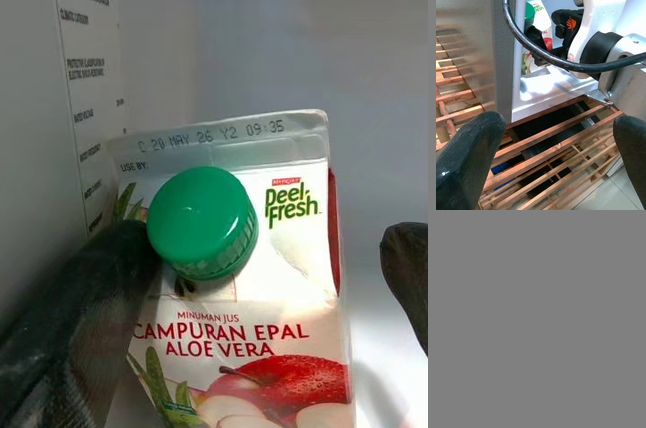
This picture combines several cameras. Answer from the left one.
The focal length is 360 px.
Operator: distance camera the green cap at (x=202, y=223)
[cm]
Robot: 8.3 cm
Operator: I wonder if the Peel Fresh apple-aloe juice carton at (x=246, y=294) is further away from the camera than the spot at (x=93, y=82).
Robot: No
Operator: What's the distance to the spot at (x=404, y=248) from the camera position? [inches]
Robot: 3.3 in
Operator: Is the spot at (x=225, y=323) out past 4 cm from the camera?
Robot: Yes
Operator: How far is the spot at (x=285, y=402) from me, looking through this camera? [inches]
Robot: 3.9 in
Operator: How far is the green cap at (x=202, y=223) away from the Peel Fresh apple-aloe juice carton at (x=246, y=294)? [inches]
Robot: 0.8 in
